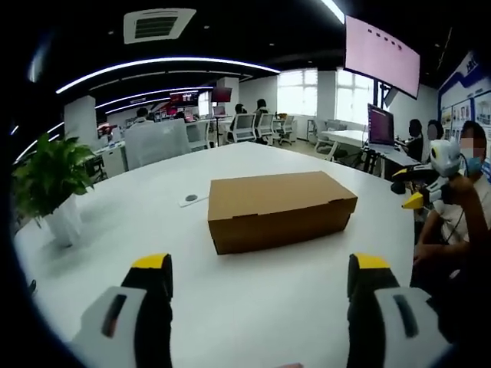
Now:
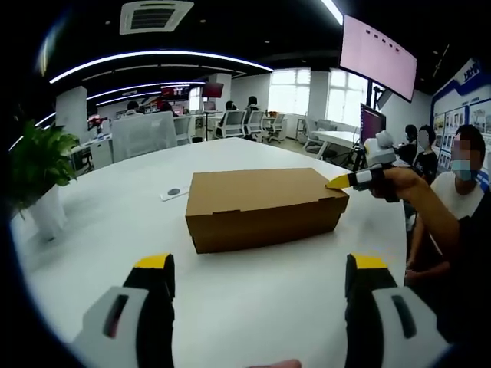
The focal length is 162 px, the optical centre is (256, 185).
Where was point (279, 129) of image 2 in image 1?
[290, 130]
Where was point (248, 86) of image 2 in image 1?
[257, 89]
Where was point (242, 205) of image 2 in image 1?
[258, 209]
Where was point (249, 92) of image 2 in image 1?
[258, 95]
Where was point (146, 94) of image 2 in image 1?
[155, 101]
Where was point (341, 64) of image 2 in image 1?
[346, 65]
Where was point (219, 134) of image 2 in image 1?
[231, 138]
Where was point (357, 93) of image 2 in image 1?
[364, 92]
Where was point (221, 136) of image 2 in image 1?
[232, 140]
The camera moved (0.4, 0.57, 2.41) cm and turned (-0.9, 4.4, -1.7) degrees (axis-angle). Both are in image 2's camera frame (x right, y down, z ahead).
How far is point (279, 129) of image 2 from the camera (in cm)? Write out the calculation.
Match in image 1: (290, 130)
Lens distortion: small
With the camera's turn undone = (290, 130) rotated by (0.9, -4.4, 1.7) degrees = (279, 129)
Shift in x = 279 - 279 = 0 px, too small to triangulate
Estimated depth ≈ 474.7 cm
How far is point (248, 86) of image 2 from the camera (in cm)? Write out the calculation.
Match in image 1: (257, 89)
Lens distortion: too large to triangulate
Estimated depth ≈ 570.4 cm
